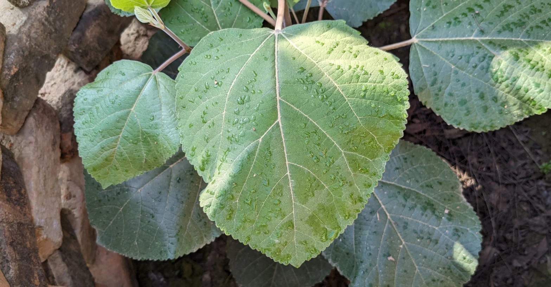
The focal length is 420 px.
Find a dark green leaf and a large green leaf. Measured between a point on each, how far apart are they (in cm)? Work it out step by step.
Dark green leaf: at (152, 213), depth ≈ 42.5 cm
Large green leaf: at (288, 131), depth ≈ 26.9 cm
Offset across the image ≈ 15.3 cm
Depth offset = 42.5 - 26.9 = 15.6 cm
Total distance = √(offset across the image² + depth offset²) = √(15.3² + 15.6²) = 21.9 cm
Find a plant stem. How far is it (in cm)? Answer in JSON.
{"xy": [398, 44], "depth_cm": 36.5}
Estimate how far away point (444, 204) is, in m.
0.392
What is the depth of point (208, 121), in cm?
27.9
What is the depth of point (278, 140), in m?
0.269
